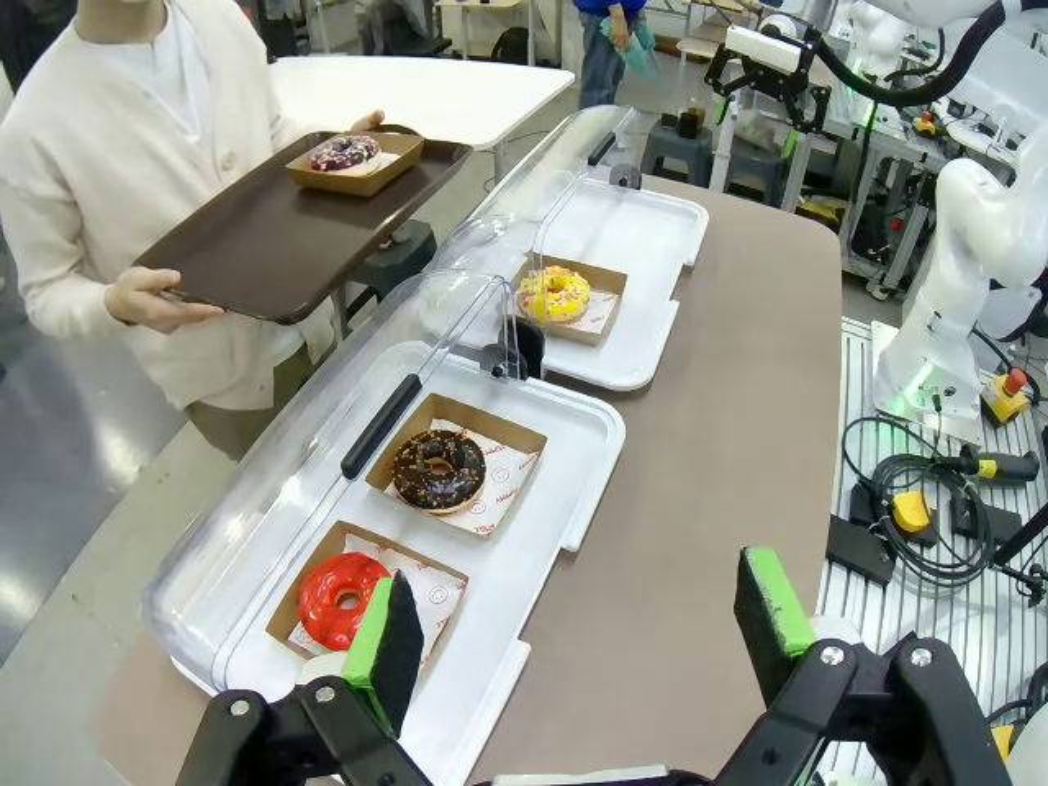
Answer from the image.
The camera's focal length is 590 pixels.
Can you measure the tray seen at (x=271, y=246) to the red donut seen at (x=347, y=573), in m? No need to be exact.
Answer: 0.33 m
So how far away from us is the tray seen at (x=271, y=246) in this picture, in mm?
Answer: 546 mm
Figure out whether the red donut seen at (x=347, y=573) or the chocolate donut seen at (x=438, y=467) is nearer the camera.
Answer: the red donut
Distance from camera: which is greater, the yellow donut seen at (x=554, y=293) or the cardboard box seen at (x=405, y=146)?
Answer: the yellow donut
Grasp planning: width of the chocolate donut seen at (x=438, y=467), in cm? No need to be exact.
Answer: 9 cm
